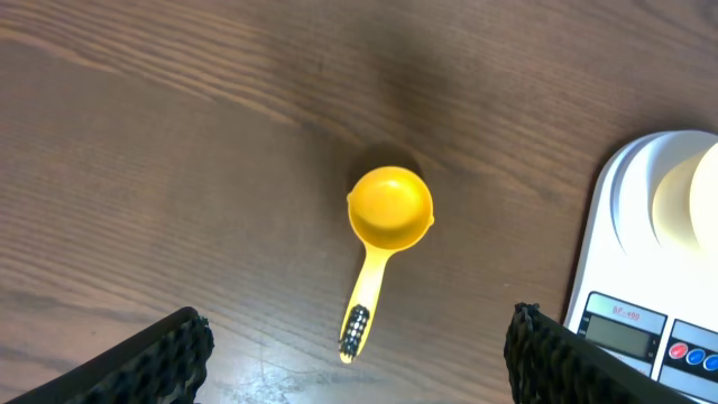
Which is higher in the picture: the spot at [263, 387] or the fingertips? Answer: The fingertips.
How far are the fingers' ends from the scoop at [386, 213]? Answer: Around 8.4 inches.
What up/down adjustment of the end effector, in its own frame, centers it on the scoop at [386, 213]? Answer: Down by 2.8 inches.
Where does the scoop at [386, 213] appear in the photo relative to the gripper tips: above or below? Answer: Above.
